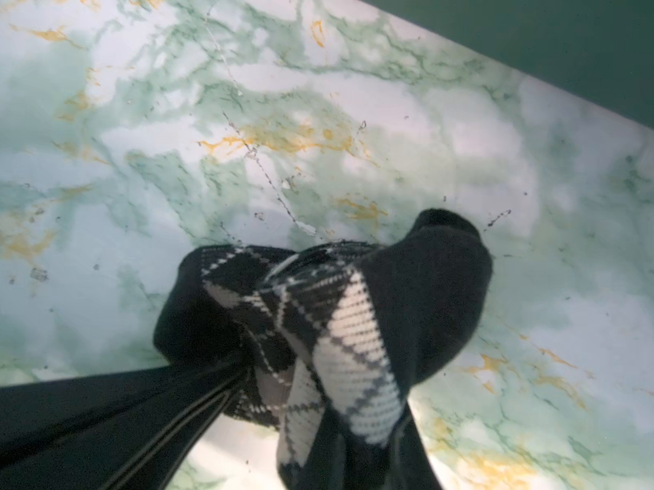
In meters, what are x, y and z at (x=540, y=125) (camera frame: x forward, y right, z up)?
(0.112, 0.097, 0.051)

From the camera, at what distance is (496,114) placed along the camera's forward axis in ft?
0.380

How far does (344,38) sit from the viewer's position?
0.127 meters

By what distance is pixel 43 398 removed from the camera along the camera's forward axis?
3.42 inches

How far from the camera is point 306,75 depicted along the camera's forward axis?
0.131 m

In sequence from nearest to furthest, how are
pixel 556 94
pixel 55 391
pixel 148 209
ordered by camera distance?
pixel 55 391 → pixel 556 94 → pixel 148 209

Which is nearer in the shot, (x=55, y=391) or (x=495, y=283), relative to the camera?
(x=55, y=391)

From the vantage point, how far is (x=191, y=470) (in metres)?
0.148

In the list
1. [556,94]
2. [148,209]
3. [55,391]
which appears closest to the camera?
[55,391]

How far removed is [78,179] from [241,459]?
0.155 metres

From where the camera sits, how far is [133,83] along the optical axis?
5.79 inches

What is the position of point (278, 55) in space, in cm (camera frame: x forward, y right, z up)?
(13.3, -2.3, 8.6)

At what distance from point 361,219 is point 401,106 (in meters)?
0.053

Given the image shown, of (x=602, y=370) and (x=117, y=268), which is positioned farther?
(x=117, y=268)

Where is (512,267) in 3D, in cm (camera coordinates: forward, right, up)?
(11.7, 8.5, -1.0)

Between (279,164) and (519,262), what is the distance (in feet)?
0.393

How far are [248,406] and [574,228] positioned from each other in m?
0.166

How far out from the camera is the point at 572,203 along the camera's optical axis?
11.1 cm

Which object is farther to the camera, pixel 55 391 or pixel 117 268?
pixel 117 268

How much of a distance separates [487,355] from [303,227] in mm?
102

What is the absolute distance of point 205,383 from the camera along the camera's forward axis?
0.360 feet

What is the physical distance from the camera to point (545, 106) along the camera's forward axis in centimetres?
11.2

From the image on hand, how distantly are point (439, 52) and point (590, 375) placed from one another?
15.5 centimetres
